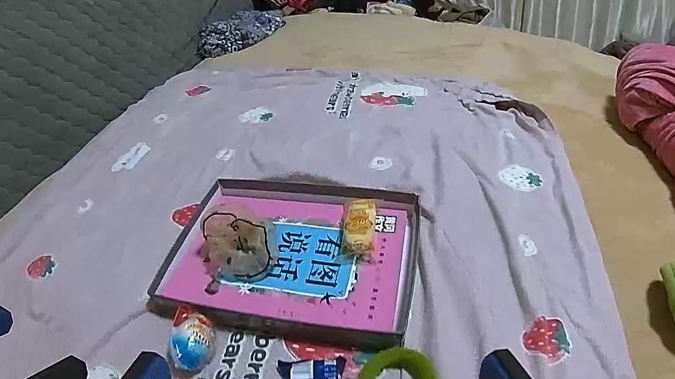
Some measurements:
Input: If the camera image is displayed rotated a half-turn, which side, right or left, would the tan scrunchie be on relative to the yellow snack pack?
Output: right
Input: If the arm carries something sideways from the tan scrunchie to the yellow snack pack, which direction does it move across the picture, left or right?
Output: right
